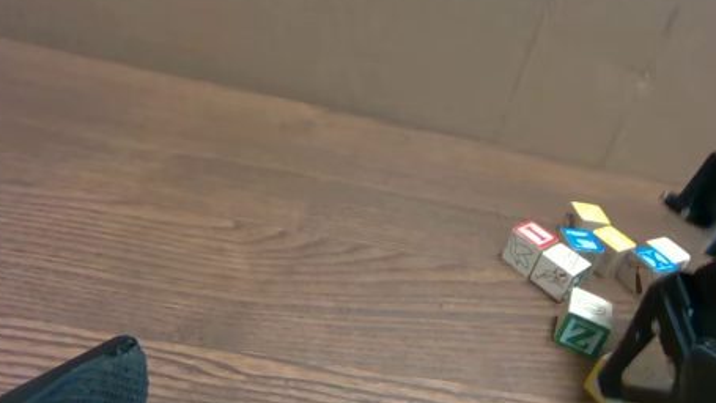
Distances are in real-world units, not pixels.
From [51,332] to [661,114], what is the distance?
63.9 cm

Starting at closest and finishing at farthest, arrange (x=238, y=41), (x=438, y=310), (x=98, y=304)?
(x=98, y=304) < (x=438, y=310) < (x=238, y=41)

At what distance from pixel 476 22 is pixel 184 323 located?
0.433 metres

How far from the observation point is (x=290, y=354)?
0.304 meters

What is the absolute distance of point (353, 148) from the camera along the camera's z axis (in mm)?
538

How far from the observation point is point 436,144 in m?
0.588

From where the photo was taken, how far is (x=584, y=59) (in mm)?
565

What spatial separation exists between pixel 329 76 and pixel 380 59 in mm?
63

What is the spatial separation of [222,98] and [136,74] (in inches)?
3.90

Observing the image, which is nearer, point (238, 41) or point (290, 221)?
point (290, 221)

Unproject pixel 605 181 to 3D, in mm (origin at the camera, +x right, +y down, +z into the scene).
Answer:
(303, -24, 599)

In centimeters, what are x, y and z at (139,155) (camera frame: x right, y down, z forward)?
(-18.4, -4.0, 45.0)

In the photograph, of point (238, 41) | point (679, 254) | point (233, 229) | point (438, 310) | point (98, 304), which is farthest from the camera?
point (238, 41)

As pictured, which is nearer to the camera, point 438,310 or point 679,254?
point 438,310

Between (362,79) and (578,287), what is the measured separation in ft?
1.119

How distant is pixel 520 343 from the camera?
0.344 meters

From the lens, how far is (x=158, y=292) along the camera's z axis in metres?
0.326

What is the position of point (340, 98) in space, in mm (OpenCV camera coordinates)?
(-19, -124, 617)

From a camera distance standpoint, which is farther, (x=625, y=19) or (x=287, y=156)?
(x=625, y=19)

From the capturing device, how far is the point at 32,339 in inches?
11.18

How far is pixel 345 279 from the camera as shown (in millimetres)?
366

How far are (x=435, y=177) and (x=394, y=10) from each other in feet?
0.638

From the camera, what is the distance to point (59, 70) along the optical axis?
1.823 feet
